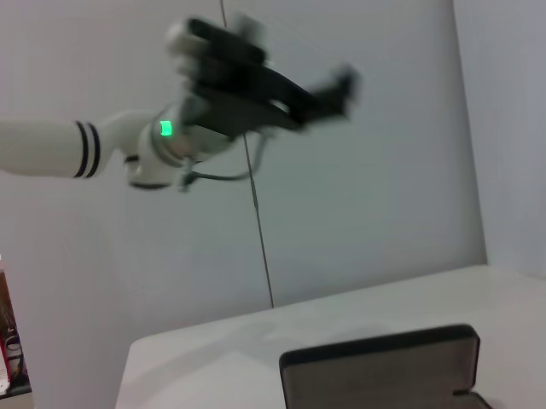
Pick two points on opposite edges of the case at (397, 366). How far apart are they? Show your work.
Real size ≈ 16.7 cm
Opposite edges: (279, 366), (477, 366)
Apparent size = 477 - 279 = 198 px
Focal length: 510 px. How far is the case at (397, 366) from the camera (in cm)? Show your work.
Distance = focal length * real size / apparent size = 510 * 16.7 / 198 = 43.0 cm
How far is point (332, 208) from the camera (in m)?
0.845
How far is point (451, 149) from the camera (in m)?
0.872
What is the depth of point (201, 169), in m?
0.802
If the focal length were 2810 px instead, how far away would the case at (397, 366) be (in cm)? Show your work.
Distance = focal length * real size / apparent size = 2810 * 16.7 / 198 = 237.0 cm
